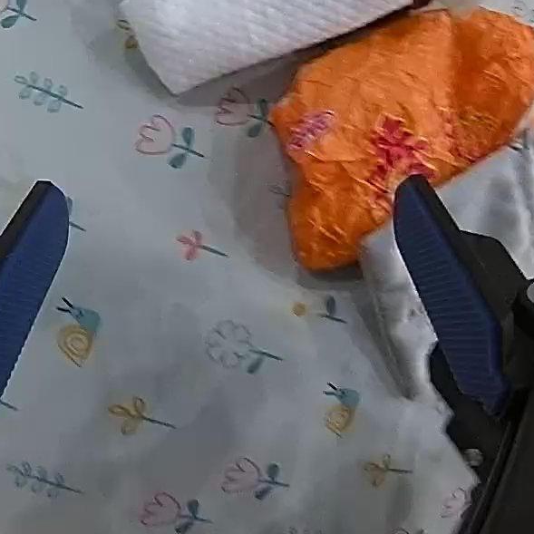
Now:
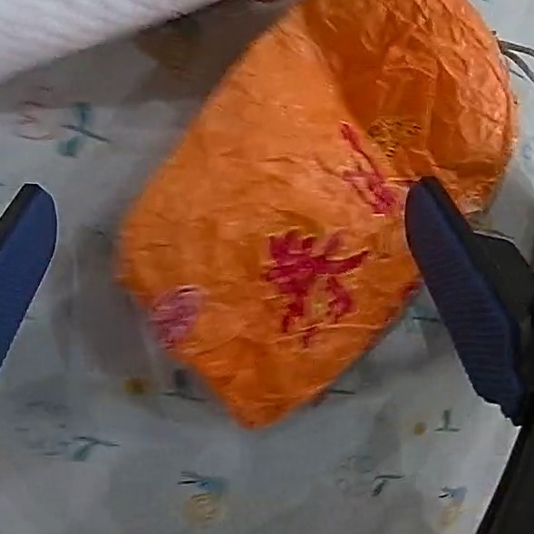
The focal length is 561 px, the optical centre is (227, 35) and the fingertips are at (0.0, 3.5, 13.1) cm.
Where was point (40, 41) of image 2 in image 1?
[246, 51]
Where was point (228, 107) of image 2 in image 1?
[354, 103]
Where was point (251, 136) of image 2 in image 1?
[372, 125]
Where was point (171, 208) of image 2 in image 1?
[319, 178]
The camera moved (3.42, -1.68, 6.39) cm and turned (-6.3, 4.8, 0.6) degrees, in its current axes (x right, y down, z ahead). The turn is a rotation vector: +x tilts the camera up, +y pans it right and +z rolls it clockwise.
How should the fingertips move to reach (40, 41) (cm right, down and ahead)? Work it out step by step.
Same point in image 1: (246, 51)
Lens distortion: small
With the camera's turn undone = (246, 51) rotated by (6.3, -4.8, -0.6) degrees = (199, -11)
Parallax in x = 199 − 40 = 159 px
Pixels from centre = 199 − 227 = -28 px
Depth = (focal length × move right − pixels from centre × move ahead) / parallax = (561 × 3.42 − (-28) × 6.39) / 159 = (1918.62 − (-178.92)) / 159 = 2097.54 / 159 = 13.2 cm
Right of the camera ≈ -4.6 cm
Down from the camera ≈ 0.1 cm
Offset = (right, down, depth) − fingertips = (-4.6, 0.1, 13.2) − (0.0, 3.5, 13.1) = (-4.6, -3.4, 0.1) cm
Between the fingers? no
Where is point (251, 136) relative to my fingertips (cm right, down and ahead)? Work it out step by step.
Same point in image 1: (372, 125)
Lens distortion: too large to triangulate
Depth ≈ 12.9 cm
Right of the camera = (x − centre x) × depth / focal length = (251 − 227) × 12.9 / 561 = 0.6 cm
Down from the camera = (y − centre y) × depth / focal length = (136 − 35) × 12.9 / 561 = 2.3 cm
Offset = (right, down, depth) − fingertips = (0.6, 2.3, 12.9) − (0.0, 3.5, 13.1) = (0.6, -1.2, -0.2) cm
Between the fingers? maybe
